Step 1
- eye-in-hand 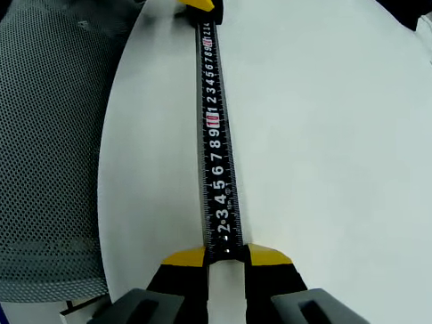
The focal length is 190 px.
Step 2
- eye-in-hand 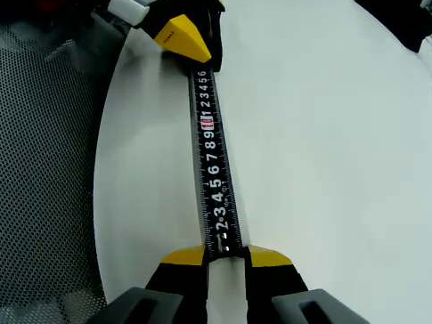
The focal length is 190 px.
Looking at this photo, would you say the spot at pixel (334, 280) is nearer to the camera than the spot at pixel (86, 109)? Yes
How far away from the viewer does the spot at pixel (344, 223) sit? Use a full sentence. The spot at pixel (344, 223) has a depth from the camera of 121 mm.
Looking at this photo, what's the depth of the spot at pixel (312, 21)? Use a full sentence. In this image, the depth of the spot at pixel (312, 21) is roughly 209 mm.
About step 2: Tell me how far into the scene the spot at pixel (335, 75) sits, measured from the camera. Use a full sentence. Measured from the camera, the spot at pixel (335, 75) is 168 mm away.
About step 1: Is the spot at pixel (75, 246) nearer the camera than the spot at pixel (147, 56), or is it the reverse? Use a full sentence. Of the spot at pixel (75, 246) and the spot at pixel (147, 56), the one in front from the camera's view is the spot at pixel (75, 246).
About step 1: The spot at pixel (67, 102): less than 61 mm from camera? No
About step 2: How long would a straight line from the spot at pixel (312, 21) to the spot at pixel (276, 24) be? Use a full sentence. The Euclidean distance from the spot at pixel (312, 21) to the spot at pixel (276, 24) measures 74 mm.
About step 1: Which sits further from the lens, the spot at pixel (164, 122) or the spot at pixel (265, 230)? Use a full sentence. Ranking the spot at pixel (265, 230) and the spot at pixel (164, 122) by depth, the farther comes out as the spot at pixel (164, 122).
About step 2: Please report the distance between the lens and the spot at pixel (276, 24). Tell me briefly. The spot at pixel (276, 24) sits 206 mm from the camera.
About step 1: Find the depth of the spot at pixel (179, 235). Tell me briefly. The depth of the spot at pixel (179, 235) is 133 mm.
